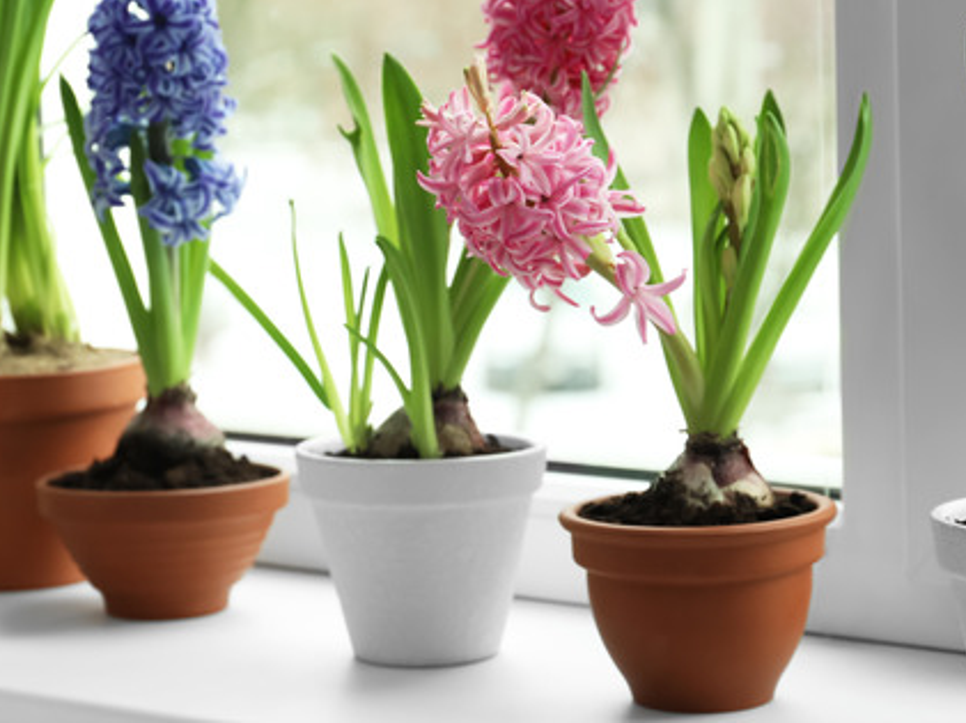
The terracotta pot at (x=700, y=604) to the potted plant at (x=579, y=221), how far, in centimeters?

Roughly 17.0 centimeters in a straight line.

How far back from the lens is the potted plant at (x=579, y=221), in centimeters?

I'd estimate 106.9 centimeters.

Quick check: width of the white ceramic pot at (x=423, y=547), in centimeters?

About 10.9 centimeters, judging by the image.

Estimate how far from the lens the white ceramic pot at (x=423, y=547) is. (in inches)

Roughly 48.0 inches from the viewpoint.

